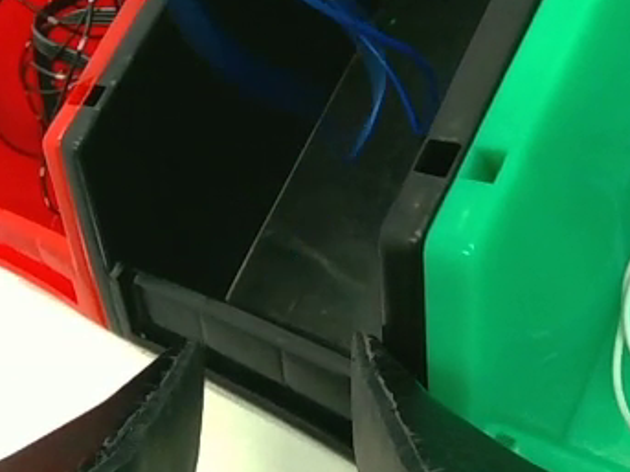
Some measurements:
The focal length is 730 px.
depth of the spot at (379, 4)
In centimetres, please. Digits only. 26.4
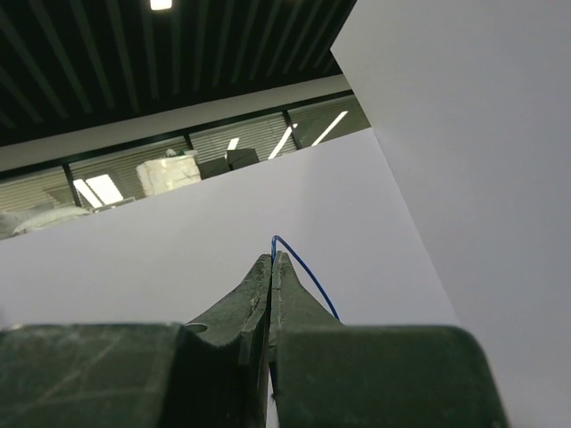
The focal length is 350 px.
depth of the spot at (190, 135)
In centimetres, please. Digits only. 227.1
